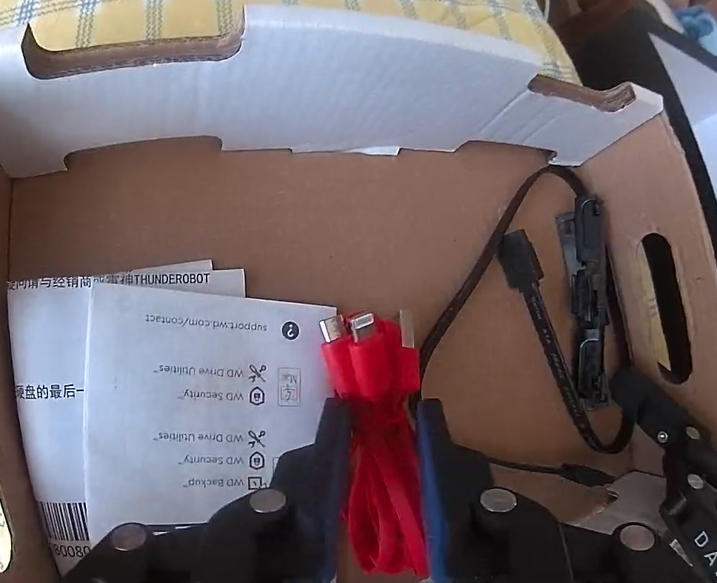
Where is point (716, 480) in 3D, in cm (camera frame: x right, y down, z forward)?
(13.2, 7.0, 12.0)

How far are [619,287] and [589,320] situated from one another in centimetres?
3.4

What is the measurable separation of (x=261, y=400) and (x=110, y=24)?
156mm

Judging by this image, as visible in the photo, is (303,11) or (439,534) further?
(303,11)

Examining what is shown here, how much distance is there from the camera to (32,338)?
10.5 centimetres

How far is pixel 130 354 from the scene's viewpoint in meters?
0.11

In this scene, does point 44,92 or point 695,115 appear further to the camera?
point 695,115

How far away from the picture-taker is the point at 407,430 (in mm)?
123

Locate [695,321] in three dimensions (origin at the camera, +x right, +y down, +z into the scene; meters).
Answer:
(0.142, 0.012, 0.156)

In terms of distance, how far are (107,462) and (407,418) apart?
3.37 inches

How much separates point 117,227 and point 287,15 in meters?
0.08

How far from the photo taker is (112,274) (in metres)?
0.12

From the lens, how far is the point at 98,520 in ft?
0.33

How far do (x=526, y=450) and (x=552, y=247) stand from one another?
8.8 centimetres

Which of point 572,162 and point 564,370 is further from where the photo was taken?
point 572,162

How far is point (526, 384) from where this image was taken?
0.17 metres

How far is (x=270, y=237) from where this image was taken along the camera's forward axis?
0.478ft

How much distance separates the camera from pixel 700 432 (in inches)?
5.56

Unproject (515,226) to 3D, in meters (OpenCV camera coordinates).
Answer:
(0.065, -0.028, 0.183)

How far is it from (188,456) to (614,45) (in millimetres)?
330

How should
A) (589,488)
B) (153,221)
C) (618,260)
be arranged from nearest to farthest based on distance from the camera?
(153,221) → (589,488) → (618,260)

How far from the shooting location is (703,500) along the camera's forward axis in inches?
4.45

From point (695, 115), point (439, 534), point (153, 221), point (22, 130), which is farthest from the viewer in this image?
point (695, 115)
